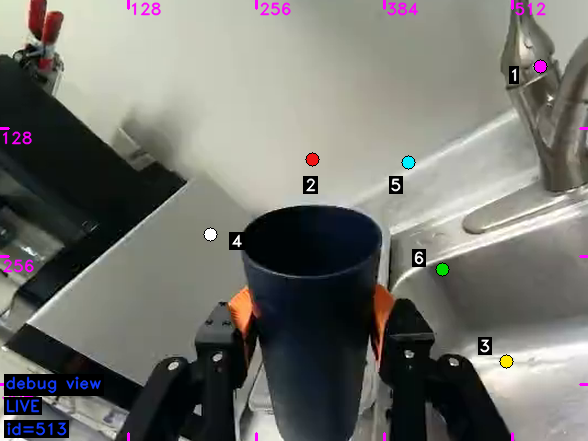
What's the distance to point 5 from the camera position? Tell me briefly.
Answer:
In camera coordinates, point 5 has a depth of 46.1 centimeters.
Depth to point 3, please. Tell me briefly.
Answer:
The range from the camera to point 3 is 37.5 centimeters.
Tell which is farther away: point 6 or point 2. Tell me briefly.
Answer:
In this photo, of point 6 and point 2, the more distant one is point 2.
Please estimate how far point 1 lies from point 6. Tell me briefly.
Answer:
The distance of point 1 from point 6 is about 26.4 centimeters.
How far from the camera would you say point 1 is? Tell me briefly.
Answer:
Point 1 lies at roughly 25.0 centimeters from the camera.
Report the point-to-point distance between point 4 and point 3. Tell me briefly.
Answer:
Measured point to point, point 4 and point 3 are 53.5 centimeters apart.
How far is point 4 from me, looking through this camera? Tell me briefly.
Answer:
Along the camera's viewing axis, point 4 is 47.7 centimeters out.
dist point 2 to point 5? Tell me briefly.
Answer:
Point 5 lies at a distance from point 2 of about 17.8 centimeters.
